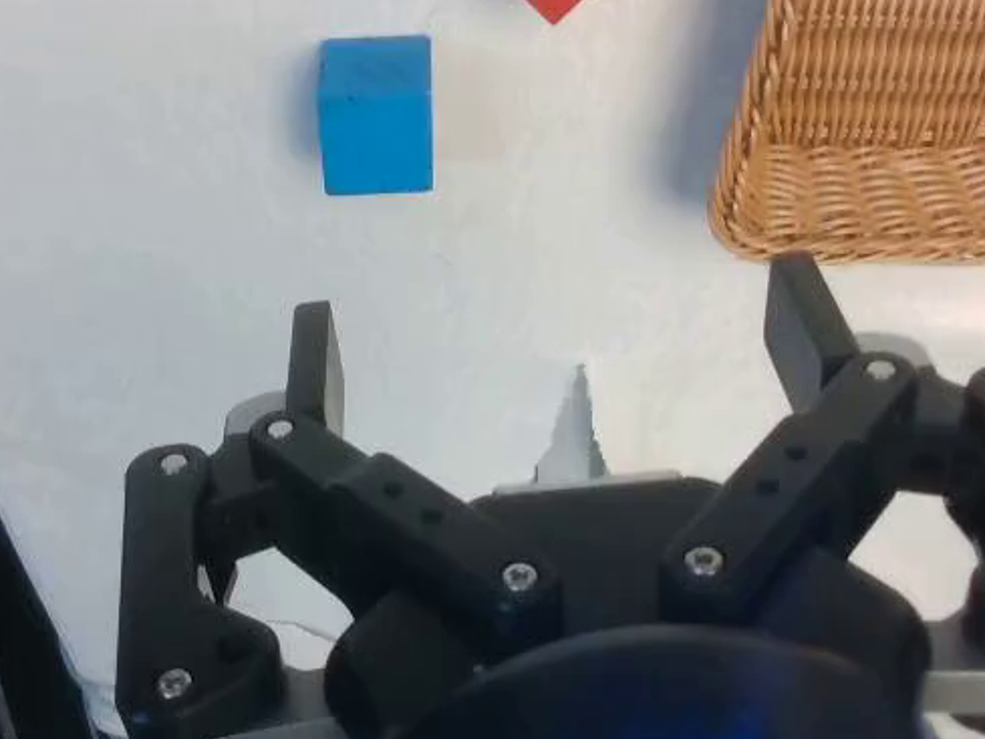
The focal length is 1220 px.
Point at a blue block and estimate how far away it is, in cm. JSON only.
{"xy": [373, 79], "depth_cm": 52.5}
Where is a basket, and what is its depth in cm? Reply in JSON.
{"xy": [875, 135], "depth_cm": 56.4}
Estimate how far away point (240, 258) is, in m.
0.64
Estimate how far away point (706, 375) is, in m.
0.69
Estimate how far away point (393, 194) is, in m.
0.61
